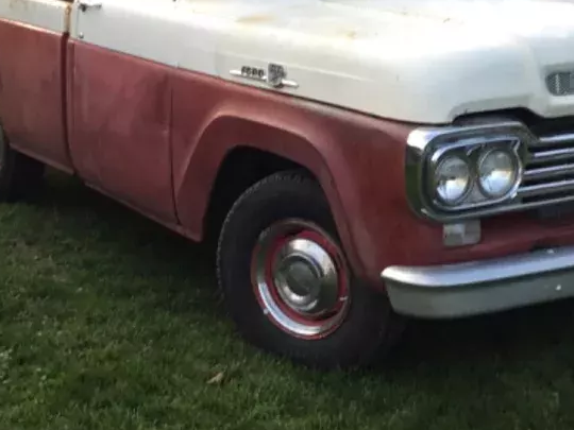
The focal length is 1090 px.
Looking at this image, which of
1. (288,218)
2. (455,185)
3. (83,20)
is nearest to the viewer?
(455,185)

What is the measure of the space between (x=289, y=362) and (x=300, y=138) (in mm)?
928

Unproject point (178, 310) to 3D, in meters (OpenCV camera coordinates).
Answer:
(-0.49, 0.43, 4.96)

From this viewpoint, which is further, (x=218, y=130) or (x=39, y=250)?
(x=39, y=250)

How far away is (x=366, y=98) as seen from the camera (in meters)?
3.66

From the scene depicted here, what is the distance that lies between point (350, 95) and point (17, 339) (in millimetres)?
1896

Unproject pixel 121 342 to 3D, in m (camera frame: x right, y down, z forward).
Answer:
(-0.69, 0.53, 4.63)

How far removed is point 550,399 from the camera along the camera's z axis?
398 centimetres

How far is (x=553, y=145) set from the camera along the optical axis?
3730 millimetres

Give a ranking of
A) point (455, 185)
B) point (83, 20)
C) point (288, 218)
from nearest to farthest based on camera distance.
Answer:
point (455, 185), point (288, 218), point (83, 20)

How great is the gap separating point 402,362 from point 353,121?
113cm

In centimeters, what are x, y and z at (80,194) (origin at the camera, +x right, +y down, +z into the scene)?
(-128, -13, 686)

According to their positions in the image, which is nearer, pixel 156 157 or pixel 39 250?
pixel 156 157

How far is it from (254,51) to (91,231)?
2201mm

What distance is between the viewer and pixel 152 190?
489 cm

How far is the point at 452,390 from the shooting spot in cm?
410

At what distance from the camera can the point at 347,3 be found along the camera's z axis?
4472 millimetres

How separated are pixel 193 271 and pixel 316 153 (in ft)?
5.74

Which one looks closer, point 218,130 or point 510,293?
point 510,293

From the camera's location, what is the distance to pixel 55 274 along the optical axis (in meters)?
5.42

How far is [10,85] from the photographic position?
608 centimetres

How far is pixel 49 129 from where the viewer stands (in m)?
5.72

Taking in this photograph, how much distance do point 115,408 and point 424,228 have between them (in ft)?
4.40
